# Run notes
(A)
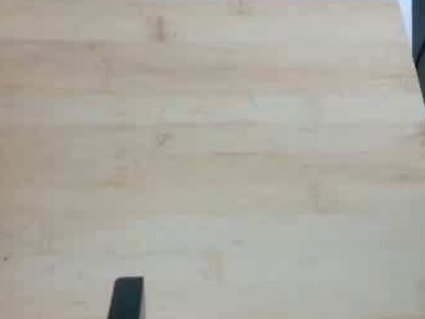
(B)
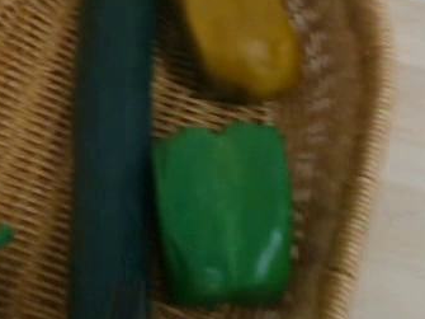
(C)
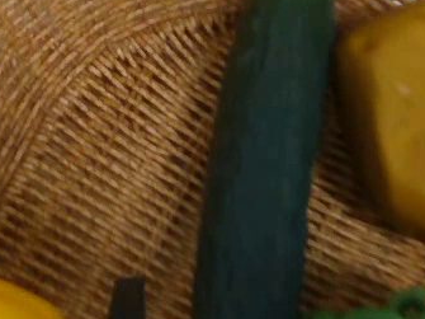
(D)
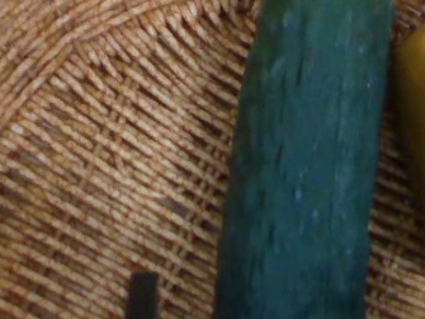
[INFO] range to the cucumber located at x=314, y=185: 19.4 centimeters
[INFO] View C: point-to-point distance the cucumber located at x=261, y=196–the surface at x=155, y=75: 8.2 centimeters
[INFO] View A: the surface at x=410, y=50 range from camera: 59.7 centimeters
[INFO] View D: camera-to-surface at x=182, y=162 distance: 23.1 centimeters
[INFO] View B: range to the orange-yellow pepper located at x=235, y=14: 38.7 centimeters
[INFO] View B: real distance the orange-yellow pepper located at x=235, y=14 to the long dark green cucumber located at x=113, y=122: 8.3 centimeters
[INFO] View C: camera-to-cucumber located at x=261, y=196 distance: 26.9 centimeters
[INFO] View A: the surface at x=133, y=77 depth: 54.2 centimeters
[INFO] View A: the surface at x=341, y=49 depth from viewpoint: 58.7 centimeters
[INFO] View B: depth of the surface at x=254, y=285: 33.4 centimeters
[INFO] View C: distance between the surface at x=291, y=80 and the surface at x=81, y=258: 10.5 centimeters
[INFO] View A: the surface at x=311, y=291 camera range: 47.3 centimeters
